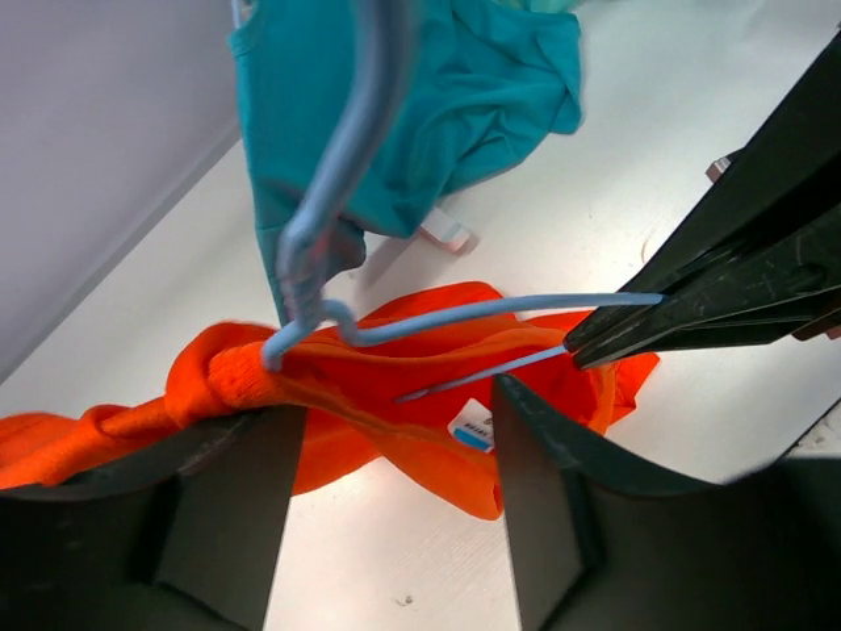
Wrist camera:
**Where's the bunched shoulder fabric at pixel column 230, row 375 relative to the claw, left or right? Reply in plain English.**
In this image, the bunched shoulder fabric at pixel column 230, row 375 sits on the gripper's left.

